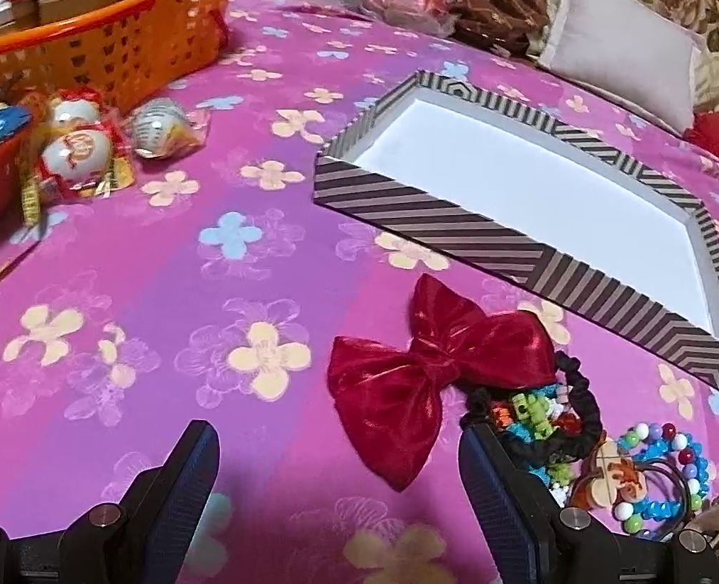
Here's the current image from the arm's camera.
Checking the spot at (138, 84) against the spot at (356, 61), the one with less depth is the spot at (138, 84).
Of the spot at (95, 23) and the spot at (601, 182), the one farther from the camera is the spot at (601, 182).
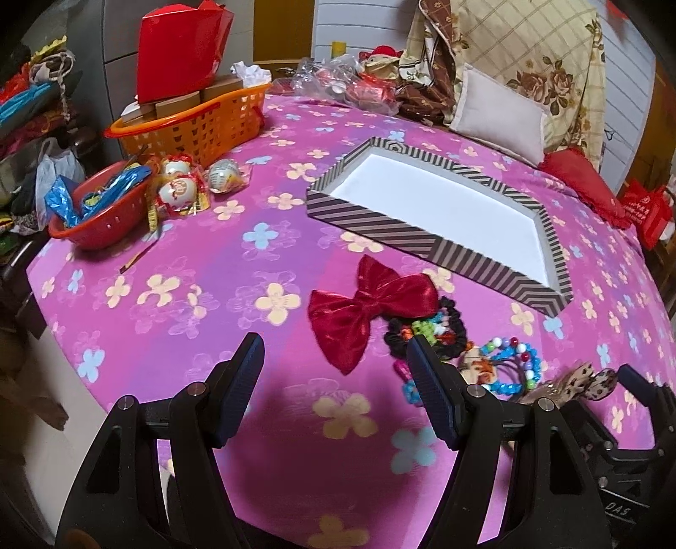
Checking the spot at (509, 393) against the spot at (322, 474), the one with less depth is the spot at (322, 474).
Of the spot at (327, 196) and the spot at (527, 348), the one farther from the camera is the spot at (327, 196).
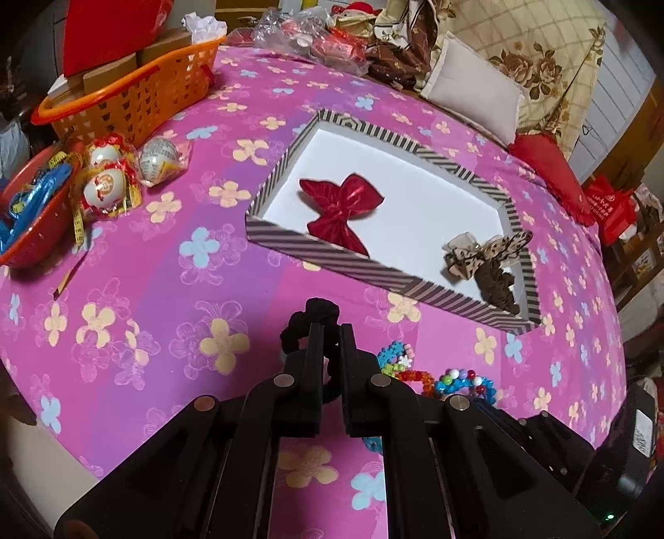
Checking the spot at (250, 85) against the spot at (294, 242), the one with less depth is the spot at (294, 242).
Of the spot at (235, 350) and the spot at (463, 325), the one farther from the camera is the spot at (463, 325).
